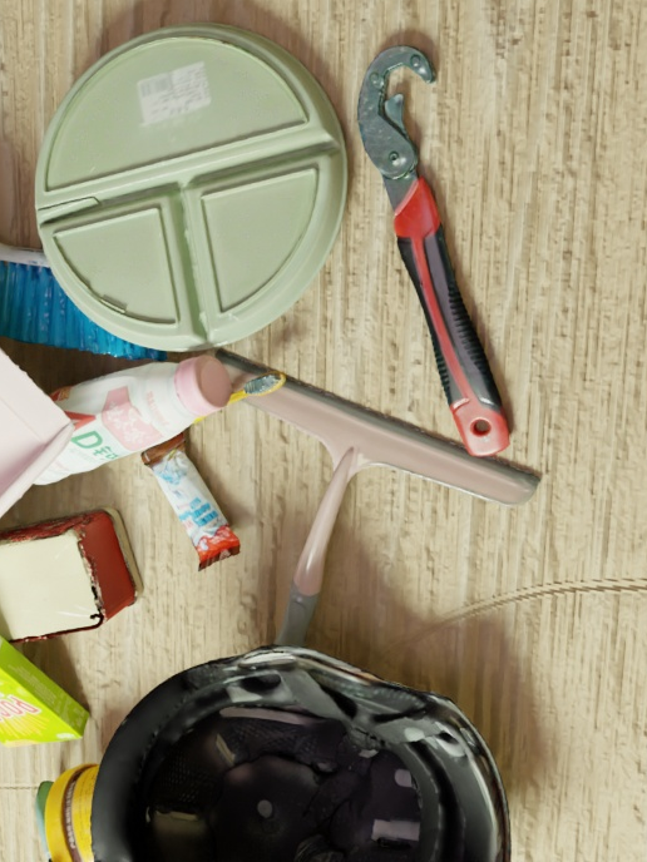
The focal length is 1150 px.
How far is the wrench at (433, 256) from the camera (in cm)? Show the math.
Edges: (384, 49), (472, 455)
Actual size across the view ≈ 27.2 cm
Size in the image = √((472 - 384)² + (455 - 49)²) = 415 px
Depth = focal length · actual size / size in the image = 1150 · 27.2 / 415 = 75.4 cm
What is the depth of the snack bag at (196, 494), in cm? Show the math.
Edges: (161, 444), (222, 560)
Actual size across the view ≈ 9.9 cm
Size in the image = √((222 - 161)² + (560 - 444)²) = 131 px
Depth = focal length · actual size / size in the image = 1150 · 9.9 / 131 = 86.9 cm
